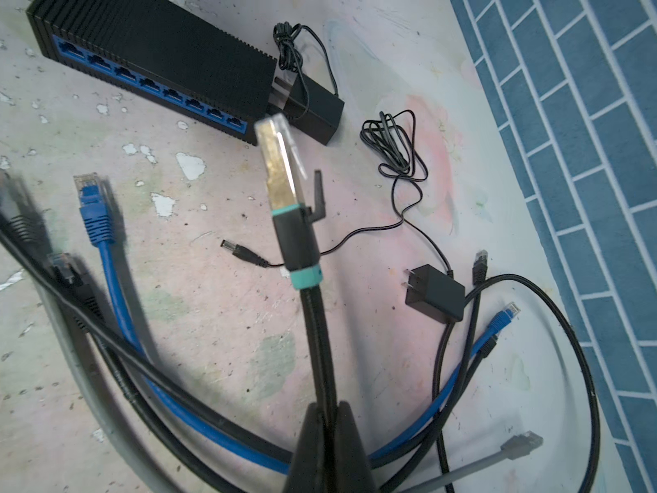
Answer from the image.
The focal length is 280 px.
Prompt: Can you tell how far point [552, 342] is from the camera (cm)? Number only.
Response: 36.0

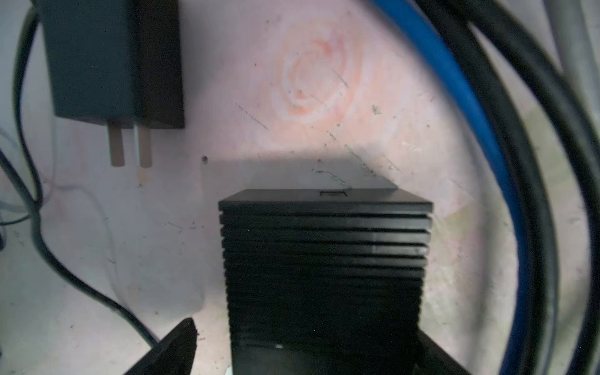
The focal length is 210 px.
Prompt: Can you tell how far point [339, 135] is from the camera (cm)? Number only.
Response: 8.6

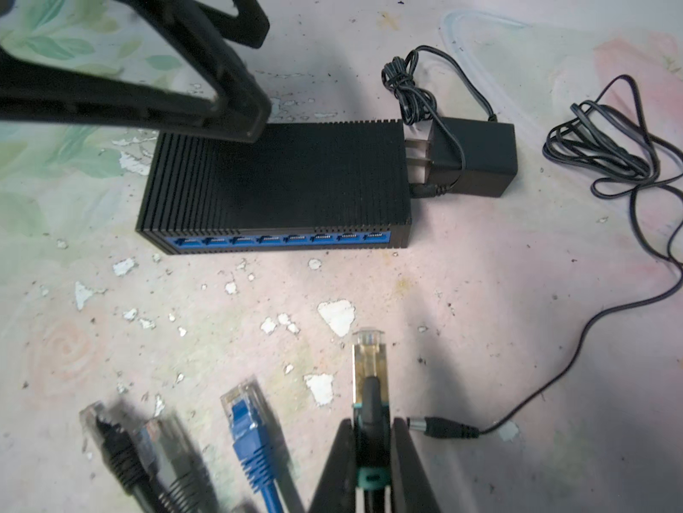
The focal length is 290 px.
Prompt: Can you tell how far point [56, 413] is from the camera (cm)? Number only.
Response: 15.5

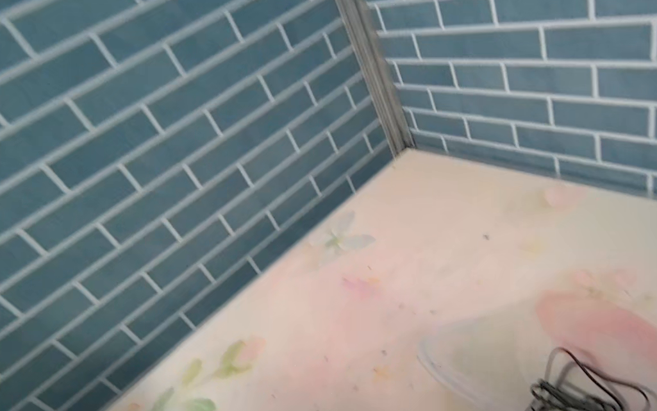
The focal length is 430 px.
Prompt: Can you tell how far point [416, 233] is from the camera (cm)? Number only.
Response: 58.1

